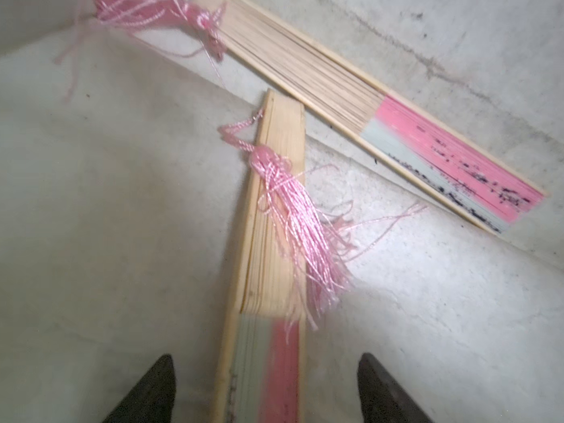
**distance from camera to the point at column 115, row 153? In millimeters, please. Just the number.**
129

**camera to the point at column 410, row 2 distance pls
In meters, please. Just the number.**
0.205

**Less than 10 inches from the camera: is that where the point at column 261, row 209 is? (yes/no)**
Yes.

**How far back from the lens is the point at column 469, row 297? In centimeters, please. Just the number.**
15.8

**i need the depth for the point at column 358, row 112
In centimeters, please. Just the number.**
22.0

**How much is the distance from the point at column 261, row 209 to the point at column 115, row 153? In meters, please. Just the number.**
0.079

